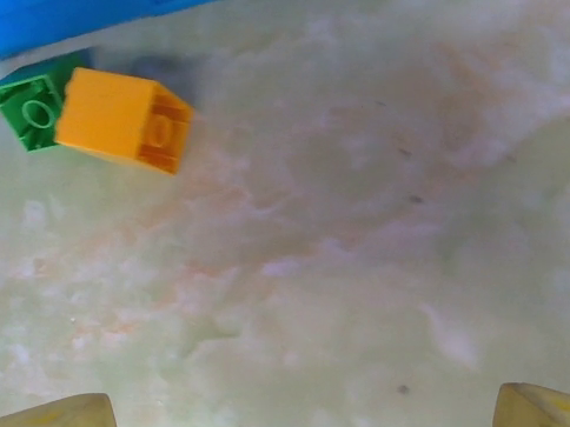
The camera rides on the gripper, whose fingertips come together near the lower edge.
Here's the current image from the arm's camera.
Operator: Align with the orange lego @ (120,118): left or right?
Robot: left
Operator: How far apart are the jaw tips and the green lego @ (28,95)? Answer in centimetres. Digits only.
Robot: 19
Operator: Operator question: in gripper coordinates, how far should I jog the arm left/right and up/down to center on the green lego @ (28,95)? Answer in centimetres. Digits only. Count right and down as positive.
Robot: (-12, -4)
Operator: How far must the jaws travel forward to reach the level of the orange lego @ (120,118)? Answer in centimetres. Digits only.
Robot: 11
